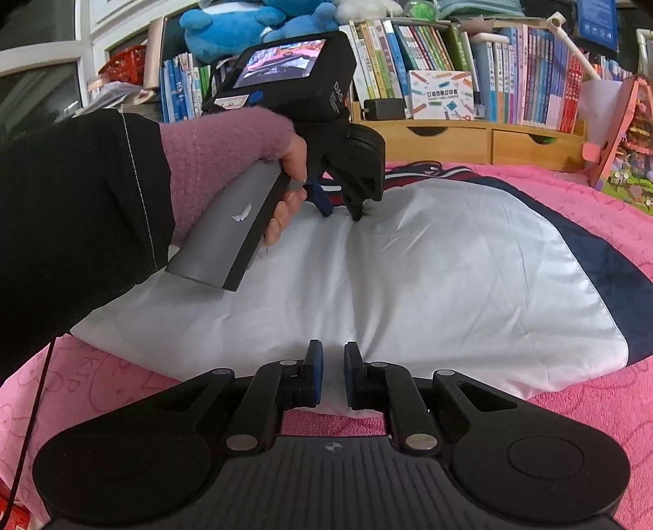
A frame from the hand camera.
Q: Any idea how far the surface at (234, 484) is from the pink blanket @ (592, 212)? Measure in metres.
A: Close to 0.475 metres.
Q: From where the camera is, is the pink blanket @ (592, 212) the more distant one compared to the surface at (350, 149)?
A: Yes.
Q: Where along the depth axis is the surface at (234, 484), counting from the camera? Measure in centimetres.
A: Maybe 4.4 centimetres.
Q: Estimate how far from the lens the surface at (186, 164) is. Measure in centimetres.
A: 10.2 centimetres.
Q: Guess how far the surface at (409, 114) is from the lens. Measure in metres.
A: The depth is 0.476 metres.
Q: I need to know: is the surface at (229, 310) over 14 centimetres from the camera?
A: Yes.
